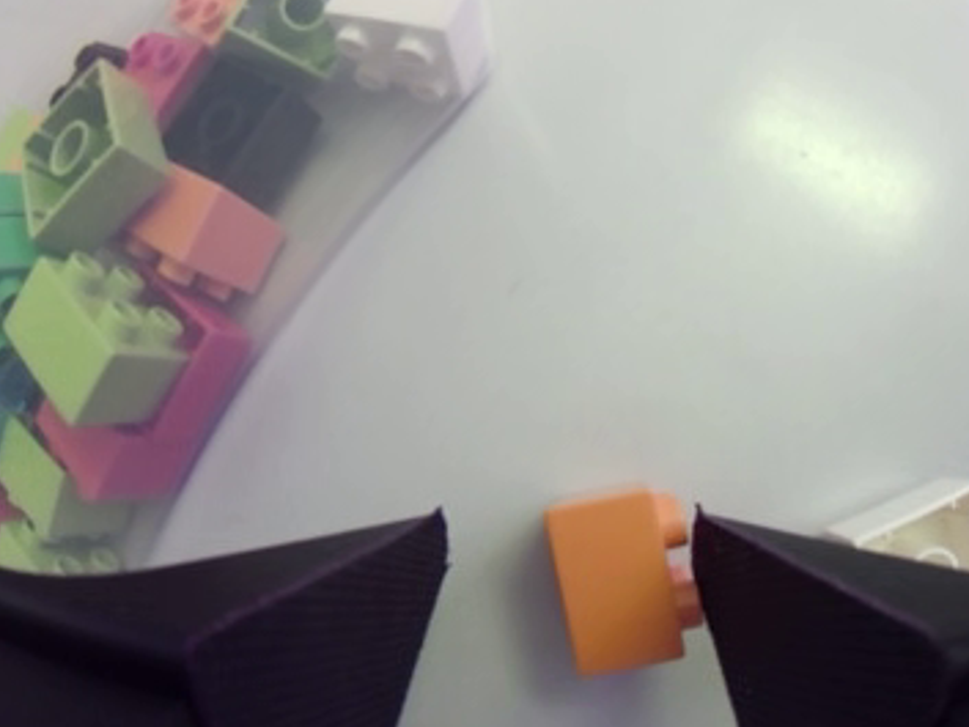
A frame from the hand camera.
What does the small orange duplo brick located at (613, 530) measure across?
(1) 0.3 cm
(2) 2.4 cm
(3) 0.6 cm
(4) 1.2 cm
(2)
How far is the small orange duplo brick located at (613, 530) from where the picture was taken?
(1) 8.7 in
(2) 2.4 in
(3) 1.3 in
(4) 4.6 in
(4)
